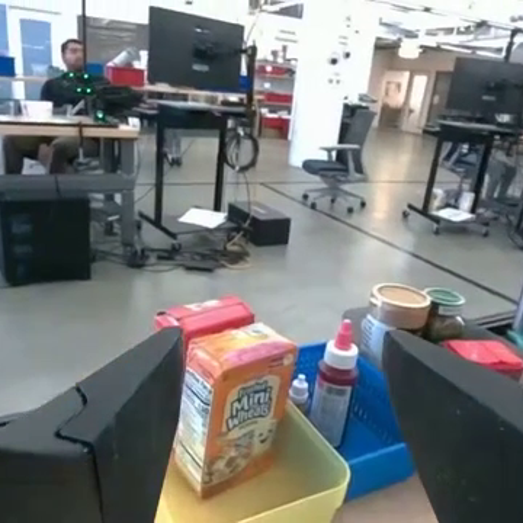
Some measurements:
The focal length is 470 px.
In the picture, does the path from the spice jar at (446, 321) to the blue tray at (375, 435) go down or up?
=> down
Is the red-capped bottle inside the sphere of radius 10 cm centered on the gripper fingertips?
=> no
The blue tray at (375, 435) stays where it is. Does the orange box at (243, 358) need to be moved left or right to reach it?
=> right
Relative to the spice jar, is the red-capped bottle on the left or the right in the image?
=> left
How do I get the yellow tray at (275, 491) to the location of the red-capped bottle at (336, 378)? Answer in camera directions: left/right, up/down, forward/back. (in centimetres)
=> 5 right, 8 up, 3 forward
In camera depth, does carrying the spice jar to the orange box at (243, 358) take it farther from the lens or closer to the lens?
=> closer
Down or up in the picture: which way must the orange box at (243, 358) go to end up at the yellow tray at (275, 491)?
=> down
